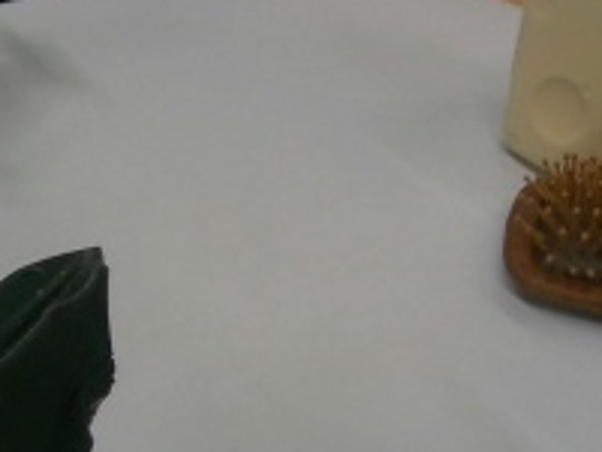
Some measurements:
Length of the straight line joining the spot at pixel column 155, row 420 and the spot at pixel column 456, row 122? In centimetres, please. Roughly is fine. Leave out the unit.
25

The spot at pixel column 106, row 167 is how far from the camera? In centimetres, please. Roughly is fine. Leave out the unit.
36

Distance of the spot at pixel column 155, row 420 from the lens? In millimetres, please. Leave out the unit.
233

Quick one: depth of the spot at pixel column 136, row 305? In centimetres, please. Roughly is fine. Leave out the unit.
28

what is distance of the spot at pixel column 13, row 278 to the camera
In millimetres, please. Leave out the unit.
83

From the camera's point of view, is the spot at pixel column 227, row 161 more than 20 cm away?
Yep.

